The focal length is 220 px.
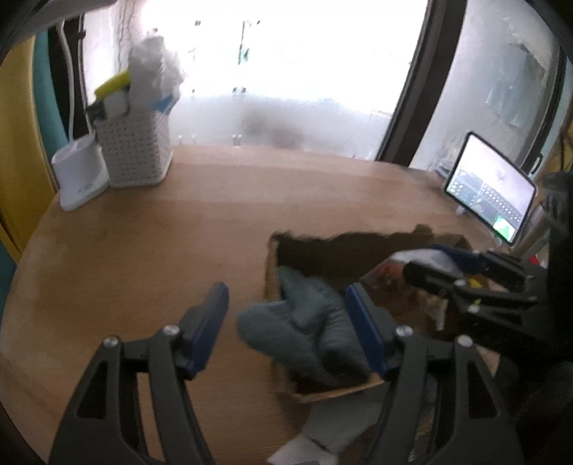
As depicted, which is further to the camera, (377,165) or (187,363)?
(377,165)

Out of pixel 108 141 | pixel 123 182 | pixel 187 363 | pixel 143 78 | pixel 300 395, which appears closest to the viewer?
pixel 187 363

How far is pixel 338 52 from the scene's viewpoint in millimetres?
323

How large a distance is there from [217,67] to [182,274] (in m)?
0.374

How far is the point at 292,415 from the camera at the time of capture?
139 mm

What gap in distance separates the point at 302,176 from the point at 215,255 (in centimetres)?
20.5

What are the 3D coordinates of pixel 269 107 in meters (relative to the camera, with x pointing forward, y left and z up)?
(0.407, 0.034, 0.258)

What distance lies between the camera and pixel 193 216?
264 millimetres

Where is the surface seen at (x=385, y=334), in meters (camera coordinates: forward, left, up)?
(0.074, -0.039, -0.040)

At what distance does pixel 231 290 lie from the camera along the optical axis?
211 mm

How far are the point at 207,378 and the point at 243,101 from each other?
1.497ft

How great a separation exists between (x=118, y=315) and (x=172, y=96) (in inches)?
10.54

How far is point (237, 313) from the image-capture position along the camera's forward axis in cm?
19.6

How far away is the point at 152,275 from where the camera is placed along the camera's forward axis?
20.1 centimetres

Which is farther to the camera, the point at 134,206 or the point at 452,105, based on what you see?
the point at 452,105

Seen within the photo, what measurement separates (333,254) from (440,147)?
1.767 ft

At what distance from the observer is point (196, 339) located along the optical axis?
0.073 m

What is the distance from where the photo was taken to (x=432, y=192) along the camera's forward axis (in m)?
0.429

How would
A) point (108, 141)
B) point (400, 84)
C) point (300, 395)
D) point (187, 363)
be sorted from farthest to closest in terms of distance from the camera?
1. point (400, 84)
2. point (108, 141)
3. point (300, 395)
4. point (187, 363)

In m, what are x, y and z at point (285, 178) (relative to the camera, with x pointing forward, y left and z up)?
(0.351, 0.002, 0.086)

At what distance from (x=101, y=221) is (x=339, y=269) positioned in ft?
1.030

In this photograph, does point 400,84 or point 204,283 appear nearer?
point 204,283

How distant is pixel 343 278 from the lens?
23.5 cm
